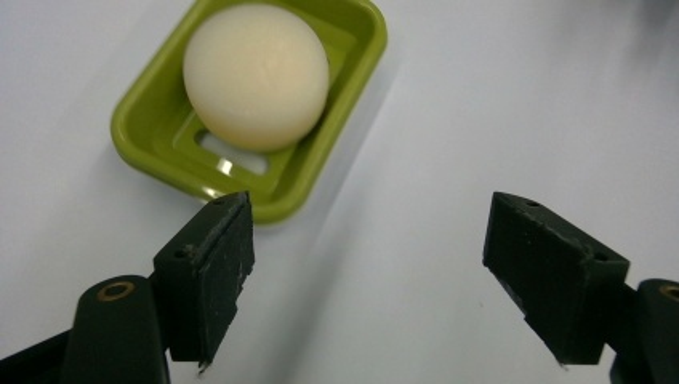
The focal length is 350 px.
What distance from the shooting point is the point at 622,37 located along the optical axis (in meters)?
0.241

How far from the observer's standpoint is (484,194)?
20.1 cm

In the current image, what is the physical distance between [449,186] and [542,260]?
126mm

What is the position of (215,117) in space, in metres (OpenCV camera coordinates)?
(-0.055, -0.033, 0.155)

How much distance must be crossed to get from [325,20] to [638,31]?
8.87 inches

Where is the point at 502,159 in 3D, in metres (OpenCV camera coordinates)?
(0.097, -0.020, 0.207)

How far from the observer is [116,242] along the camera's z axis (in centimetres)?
17.2

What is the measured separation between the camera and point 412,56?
0.218 m

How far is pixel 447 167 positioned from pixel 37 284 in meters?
0.218

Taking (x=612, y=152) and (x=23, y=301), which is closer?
(x=23, y=301)

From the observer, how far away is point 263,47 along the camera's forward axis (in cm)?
15.6

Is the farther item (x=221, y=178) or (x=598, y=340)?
(x=221, y=178)

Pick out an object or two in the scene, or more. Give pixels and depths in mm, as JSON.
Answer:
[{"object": "small green dish", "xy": [151, 148], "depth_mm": 166}, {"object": "cream ball", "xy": [257, 76], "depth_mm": 153}]

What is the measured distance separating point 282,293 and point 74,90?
0.518 feet

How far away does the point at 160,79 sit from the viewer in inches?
6.25

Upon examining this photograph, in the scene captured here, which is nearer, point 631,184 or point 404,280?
point 404,280

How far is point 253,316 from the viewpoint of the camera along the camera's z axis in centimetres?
17.1

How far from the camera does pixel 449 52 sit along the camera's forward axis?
0.728 ft
